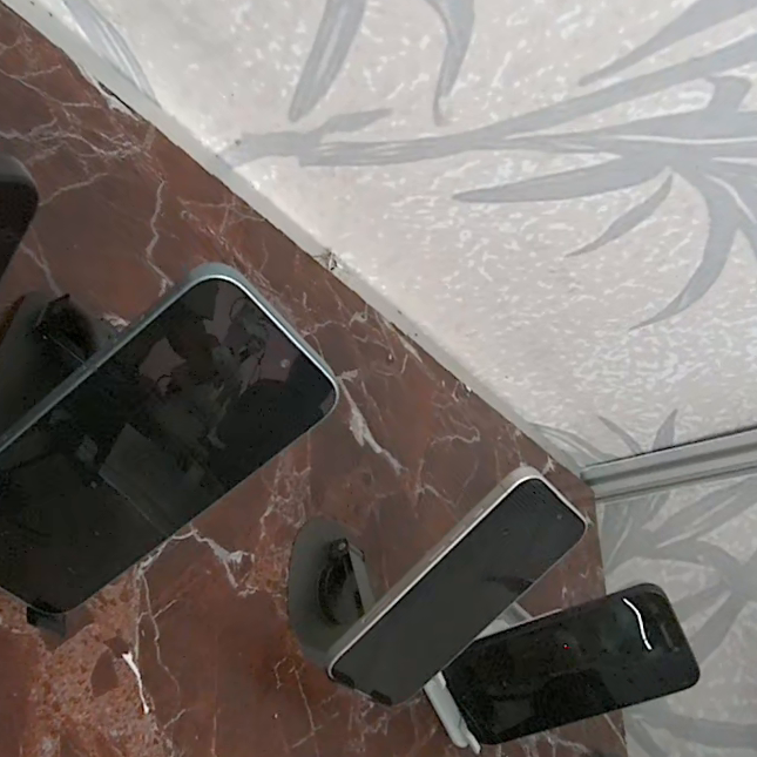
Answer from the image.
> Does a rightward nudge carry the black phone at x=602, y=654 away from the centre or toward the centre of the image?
Away from the centre.
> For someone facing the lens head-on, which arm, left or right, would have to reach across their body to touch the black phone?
Right.
